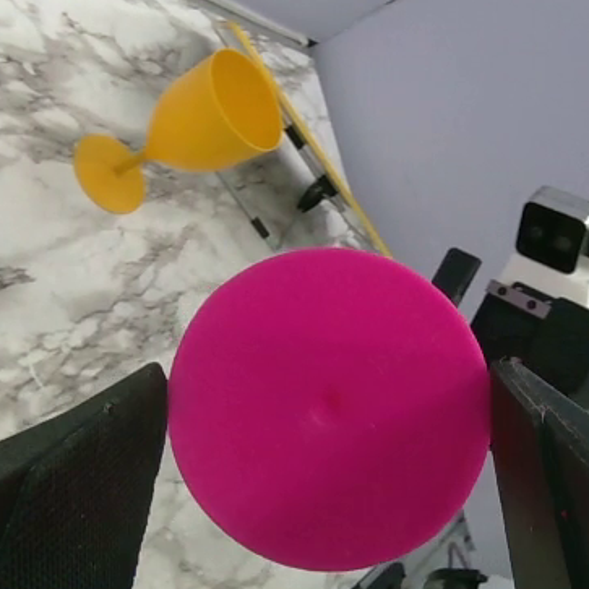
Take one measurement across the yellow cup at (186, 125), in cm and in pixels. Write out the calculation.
Actual size ~ 18.4 cm
Edge pixels: (77, 173), (272, 88)
Size in pixels = sqrt((272 - 77)**2 + (173 - 88)**2) = 213 px
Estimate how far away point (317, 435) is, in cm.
13.5
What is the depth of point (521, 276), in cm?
40.7
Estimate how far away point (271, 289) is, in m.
0.138
